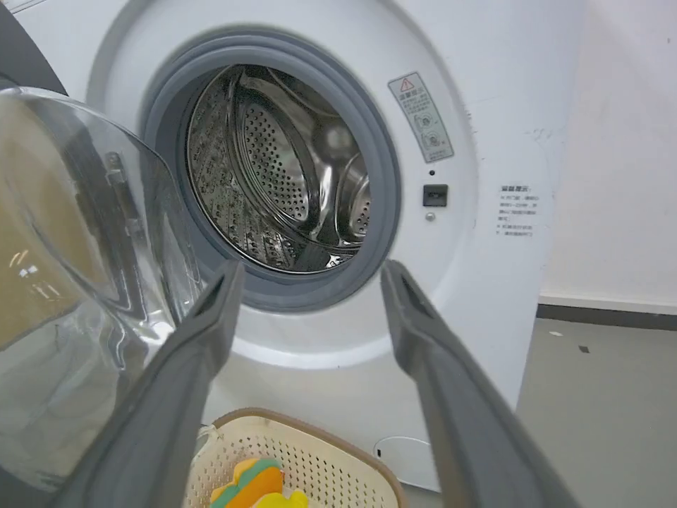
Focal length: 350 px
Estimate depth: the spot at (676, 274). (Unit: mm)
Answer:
767 millimeters.
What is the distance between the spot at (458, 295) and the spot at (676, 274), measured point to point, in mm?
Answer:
717 millimeters.
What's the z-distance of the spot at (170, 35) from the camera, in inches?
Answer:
13.5 inches.
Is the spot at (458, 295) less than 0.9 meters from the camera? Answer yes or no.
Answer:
Yes.
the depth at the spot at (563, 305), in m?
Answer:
0.867 meters.
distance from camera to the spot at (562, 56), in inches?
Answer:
10.1 inches.
